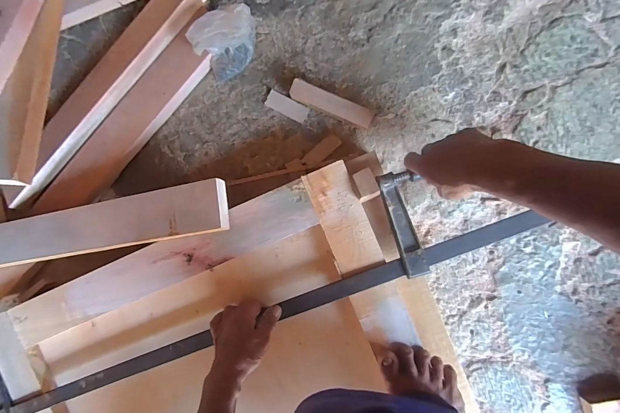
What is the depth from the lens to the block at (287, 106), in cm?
58.8
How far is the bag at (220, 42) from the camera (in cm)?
55.9
